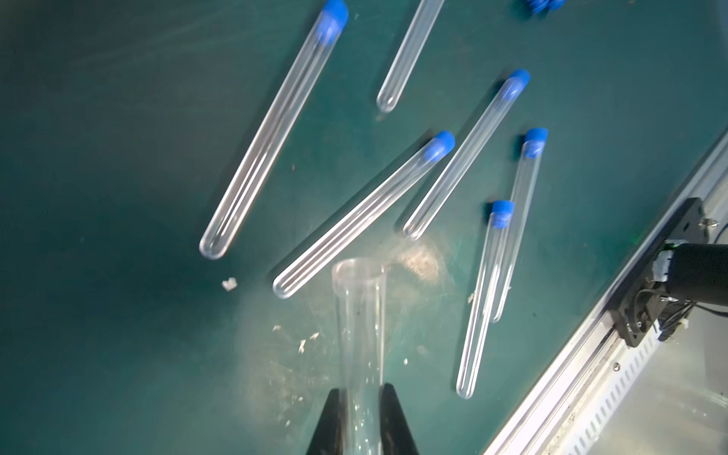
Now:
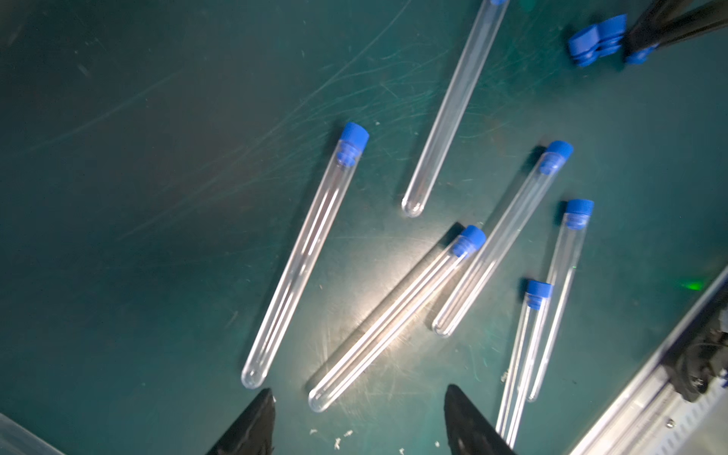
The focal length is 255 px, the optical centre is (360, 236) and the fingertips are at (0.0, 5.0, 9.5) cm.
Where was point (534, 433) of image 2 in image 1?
[498, 362]
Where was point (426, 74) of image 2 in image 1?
out of view
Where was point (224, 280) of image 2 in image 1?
[191, 136]
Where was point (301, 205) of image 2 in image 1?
[277, 76]
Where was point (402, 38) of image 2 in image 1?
out of view
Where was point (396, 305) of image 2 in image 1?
[366, 202]
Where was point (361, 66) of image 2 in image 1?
out of view
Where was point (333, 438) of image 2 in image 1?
[298, 339]
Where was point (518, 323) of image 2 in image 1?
[484, 244]
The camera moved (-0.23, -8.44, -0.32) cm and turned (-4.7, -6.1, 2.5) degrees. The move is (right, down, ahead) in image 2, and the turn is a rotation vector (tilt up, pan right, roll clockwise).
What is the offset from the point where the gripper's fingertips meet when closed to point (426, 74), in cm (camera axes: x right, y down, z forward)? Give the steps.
Match in image 1: out of view, so can't triangulate
Depth by eye ≈ 16.3 cm
Right of the camera ≈ 4.2 cm
Down from the camera ≈ -9.7 cm
From the fingertips = (right, down, depth) - fingertips = (4.2, -9.7, 16.3) - (0.0, 5.0, 9.5) = (4.2, -14.7, 6.8) cm
Is that point where the fingertips would close? no
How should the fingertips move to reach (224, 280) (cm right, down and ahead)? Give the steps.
Match in image 1: (191, 136)
Lens distortion: small
With the camera's turn undone = (191, 136) rotated by (4.7, 6.1, -2.5) degrees = (218, 125)
Shift in y = 125 - 280 = -155 px
Pixels from centre = 125 - 236 = -111 px
Depth = (focal length · move down - pixels from centre · move ahead) / shift = (255 · (-8.44) - (-111) · (-0.32)) / (-155) = (-2152.2 - 35.52) / (-155) = -2187.72 / (-155) = 14.1 cm
Right of the camera = (x - centre x) · depth / focal length = (224 - 360) · 14.1 / 255 = -7.5 cm
Down from the camera = (y - centre y) · depth / focal length = (280 - 236) · 14.1 / 255 = 2.4 cm
From the fingertips = (right, down, depth) - fingertips = (-7.5, 2.4, 14.1) - (0.0, 5.0, 9.5) = (-7.5, -2.6, 4.6) cm
Is that point where the fingertips would close? no
